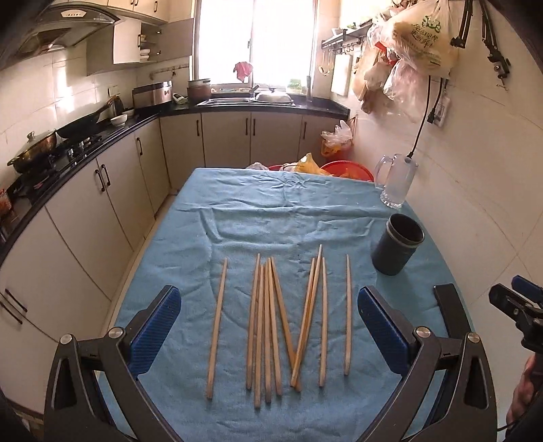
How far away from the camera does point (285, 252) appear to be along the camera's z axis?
39.3 cm

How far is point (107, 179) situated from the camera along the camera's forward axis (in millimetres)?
830

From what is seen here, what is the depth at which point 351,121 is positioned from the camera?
48.48 inches

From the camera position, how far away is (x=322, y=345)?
10.12 inches

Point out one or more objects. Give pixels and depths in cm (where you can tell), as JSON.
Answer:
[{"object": "blue-covered table", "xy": [272, 211], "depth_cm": 48.4}, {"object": "glass mug", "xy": [395, 185]}, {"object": "dark cup", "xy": [397, 248], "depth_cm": 32.0}, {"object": "red basin", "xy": [346, 170], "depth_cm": 100.7}]

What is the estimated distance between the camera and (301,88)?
1.62m

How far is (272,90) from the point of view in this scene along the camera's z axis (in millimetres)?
1395

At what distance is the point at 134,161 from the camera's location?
107.6 centimetres

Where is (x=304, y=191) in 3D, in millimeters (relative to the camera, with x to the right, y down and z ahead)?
(97, -97, 565)

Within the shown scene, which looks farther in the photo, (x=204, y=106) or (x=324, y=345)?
(x=204, y=106)

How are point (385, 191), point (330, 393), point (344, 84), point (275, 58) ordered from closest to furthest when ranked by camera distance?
point (330, 393) → point (385, 191) → point (344, 84) → point (275, 58)

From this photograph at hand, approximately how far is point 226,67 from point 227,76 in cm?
9.2

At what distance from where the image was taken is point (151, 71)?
53.63 inches

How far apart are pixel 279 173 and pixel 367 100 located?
0.76 metres

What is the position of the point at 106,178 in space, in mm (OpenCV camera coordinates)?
(-848, -250, 819)

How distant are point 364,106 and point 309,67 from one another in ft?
3.31

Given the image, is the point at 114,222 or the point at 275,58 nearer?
the point at 114,222

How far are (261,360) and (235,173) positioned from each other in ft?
1.69
